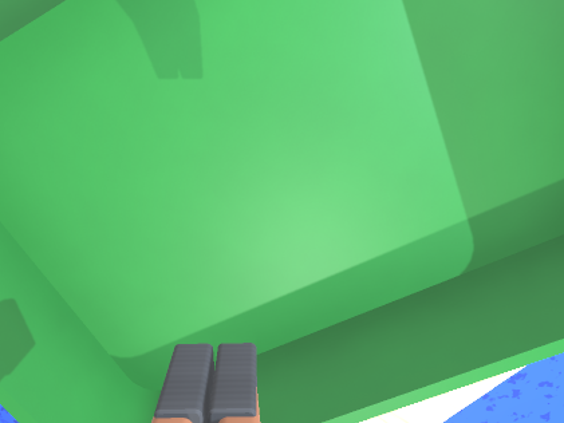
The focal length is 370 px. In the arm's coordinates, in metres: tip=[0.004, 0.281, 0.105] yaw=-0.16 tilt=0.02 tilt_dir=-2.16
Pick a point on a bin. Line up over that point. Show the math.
Bin: pixel (255, 188)
Where the gripper would land: (241, 210)
Offset right in the picture ≈ 0.008 m
Offset up in the picture ≈ 0.012 m
Picture right, in the arm's axes = (cos(yaw), sin(yaw)) = (cos(-0.16), sin(-0.16)) = (0.987, -0.159)
Picture up, in the arm's axes = (-sin(yaw), cos(yaw)) = (0.159, 0.987)
Move = offset right * picture right + offset up * picture up = 0.008 * (0.987, -0.159) + 0.012 * (0.159, 0.987) = (0.010, 0.011) m
New position = tip + move = (0.004, 0.281) + (0.010, 0.011) = (0.014, 0.292) m
Distance to move = sqrt(0.010^2 + 0.011^2) = 0.015 m
Lined up before the move (within 0.02 m)? 0.015 < 0.02, so yes
